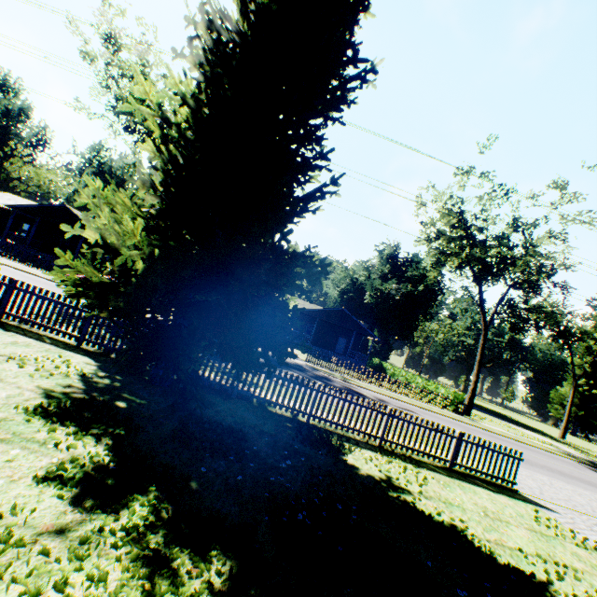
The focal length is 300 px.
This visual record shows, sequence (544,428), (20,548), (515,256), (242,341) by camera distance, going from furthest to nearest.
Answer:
(544,428)
(515,256)
(242,341)
(20,548)

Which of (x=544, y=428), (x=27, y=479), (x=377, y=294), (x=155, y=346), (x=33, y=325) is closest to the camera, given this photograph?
(x=27, y=479)

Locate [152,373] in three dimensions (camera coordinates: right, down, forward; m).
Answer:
(-4.06, 2.09, 8.30)

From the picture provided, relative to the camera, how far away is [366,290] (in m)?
56.2

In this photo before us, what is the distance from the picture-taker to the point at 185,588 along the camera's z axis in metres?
2.93

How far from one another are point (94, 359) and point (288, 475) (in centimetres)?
645

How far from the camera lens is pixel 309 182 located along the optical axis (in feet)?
29.8

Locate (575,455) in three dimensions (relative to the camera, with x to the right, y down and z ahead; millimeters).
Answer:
(24163, 13732, 26078)

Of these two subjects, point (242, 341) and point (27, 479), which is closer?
point (27, 479)

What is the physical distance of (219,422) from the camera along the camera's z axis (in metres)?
7.11

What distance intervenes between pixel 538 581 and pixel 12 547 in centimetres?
778

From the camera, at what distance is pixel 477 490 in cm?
884

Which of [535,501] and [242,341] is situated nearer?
[242,341]

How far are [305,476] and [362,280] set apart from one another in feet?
174

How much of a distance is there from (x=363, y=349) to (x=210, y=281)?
53.5 metres

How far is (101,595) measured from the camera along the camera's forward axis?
261 centimetres

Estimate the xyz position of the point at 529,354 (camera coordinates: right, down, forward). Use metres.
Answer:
(61.15, 14.70, 79.06)

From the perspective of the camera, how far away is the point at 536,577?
5.35m

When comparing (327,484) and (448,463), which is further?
(448,463)

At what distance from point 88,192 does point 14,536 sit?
5589 millimetres

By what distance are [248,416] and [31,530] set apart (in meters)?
5.51

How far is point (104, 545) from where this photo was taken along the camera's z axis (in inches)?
123

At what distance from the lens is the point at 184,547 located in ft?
11.3
